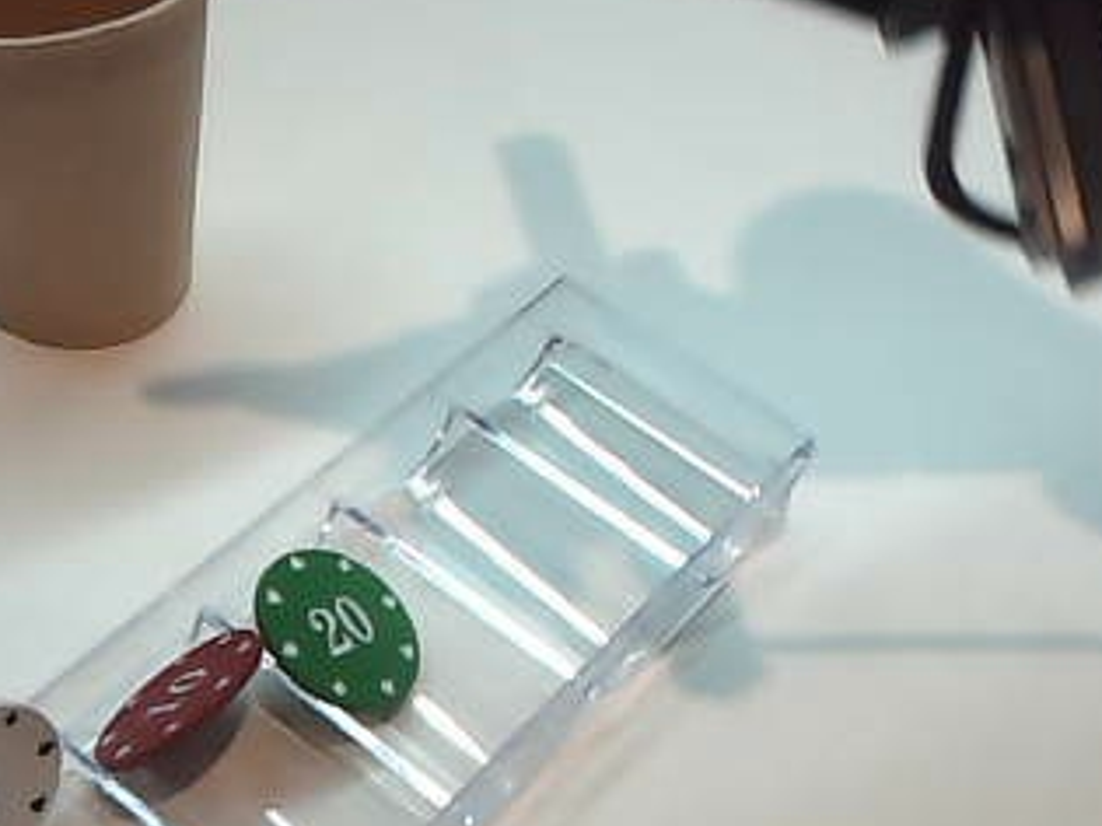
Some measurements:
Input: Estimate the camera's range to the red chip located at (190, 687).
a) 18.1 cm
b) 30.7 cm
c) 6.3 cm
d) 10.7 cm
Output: b
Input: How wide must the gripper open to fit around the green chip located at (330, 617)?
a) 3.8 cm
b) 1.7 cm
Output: a
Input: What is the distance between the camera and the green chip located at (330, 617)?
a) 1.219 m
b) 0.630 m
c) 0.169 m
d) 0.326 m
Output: d
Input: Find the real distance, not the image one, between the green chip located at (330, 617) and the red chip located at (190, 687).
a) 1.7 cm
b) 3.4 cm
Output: b
